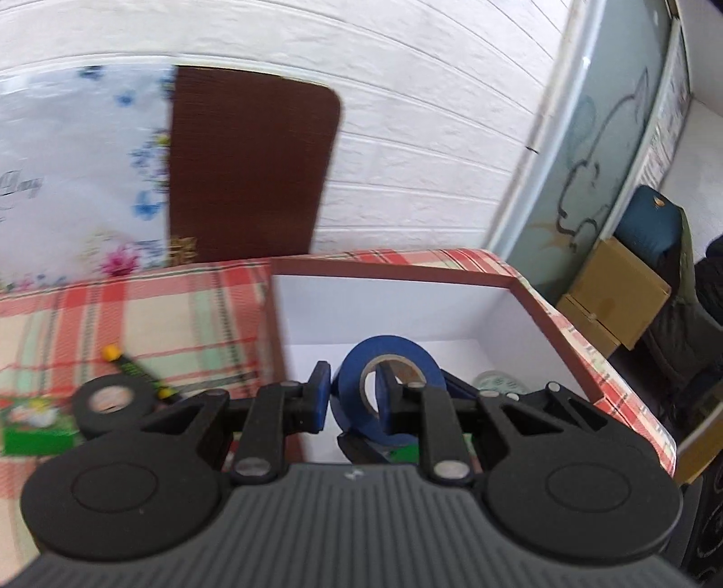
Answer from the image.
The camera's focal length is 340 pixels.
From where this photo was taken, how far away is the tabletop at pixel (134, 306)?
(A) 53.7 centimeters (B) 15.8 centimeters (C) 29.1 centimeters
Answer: C
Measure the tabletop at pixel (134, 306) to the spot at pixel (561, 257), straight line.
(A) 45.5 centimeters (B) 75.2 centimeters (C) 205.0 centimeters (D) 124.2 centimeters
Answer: D
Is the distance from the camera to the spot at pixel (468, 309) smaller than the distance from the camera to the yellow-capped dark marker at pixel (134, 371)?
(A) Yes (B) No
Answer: B
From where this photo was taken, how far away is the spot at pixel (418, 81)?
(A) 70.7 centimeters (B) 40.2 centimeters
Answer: B
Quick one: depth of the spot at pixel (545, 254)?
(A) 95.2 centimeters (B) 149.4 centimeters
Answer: A
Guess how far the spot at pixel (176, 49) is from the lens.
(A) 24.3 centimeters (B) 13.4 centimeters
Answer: A
